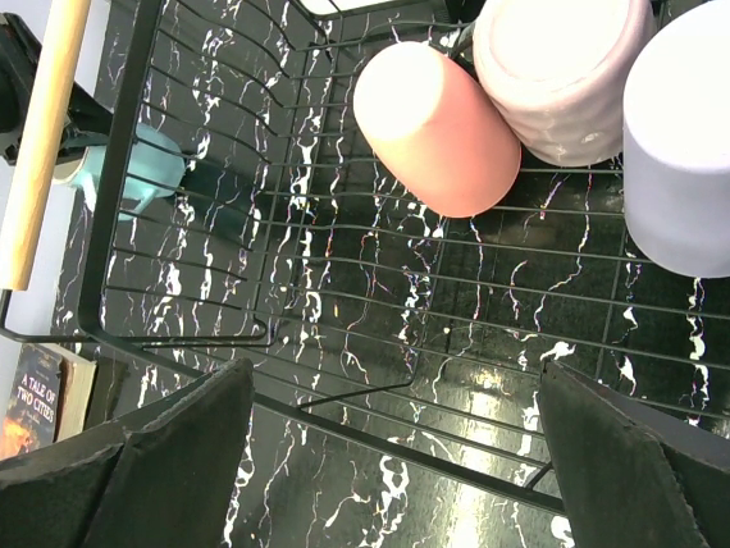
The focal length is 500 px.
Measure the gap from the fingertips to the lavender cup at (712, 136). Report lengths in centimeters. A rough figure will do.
13 centimeters
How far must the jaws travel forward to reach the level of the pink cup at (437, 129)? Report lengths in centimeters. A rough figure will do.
15 centimeters
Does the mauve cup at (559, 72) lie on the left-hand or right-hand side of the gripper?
Right
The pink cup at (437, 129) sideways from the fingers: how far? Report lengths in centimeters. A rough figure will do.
Right 2 centimeters
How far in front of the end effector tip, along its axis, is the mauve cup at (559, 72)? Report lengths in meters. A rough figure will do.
0.15 meters
